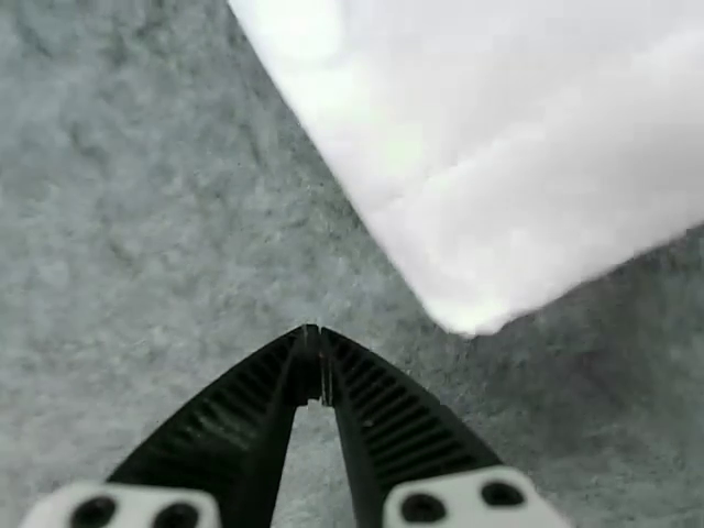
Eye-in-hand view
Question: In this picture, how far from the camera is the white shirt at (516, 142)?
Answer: 14.4 centimetres.

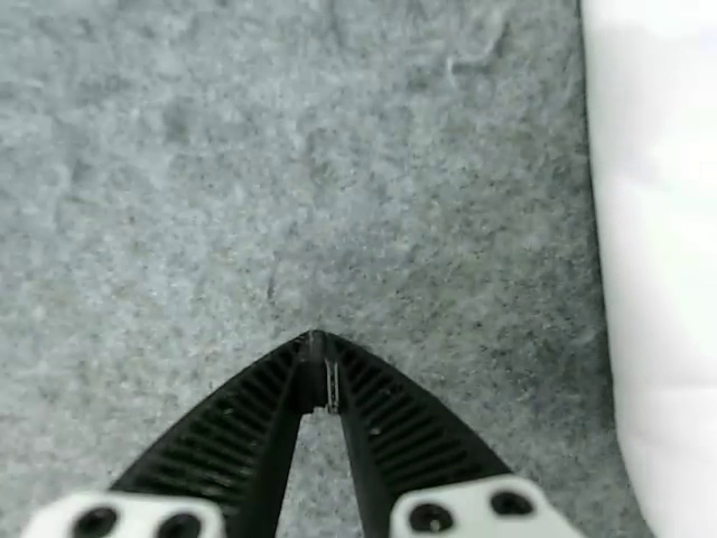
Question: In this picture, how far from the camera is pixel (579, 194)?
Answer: 11.5 centimetres.

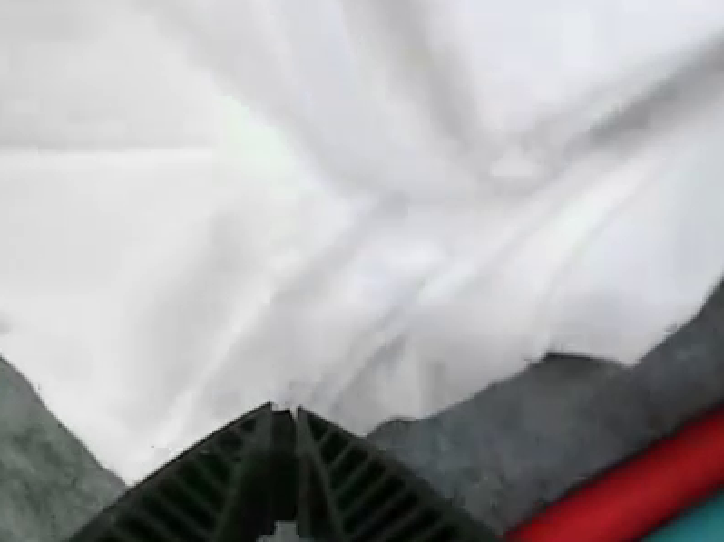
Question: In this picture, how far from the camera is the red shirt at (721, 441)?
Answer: 16.0 centimetres.

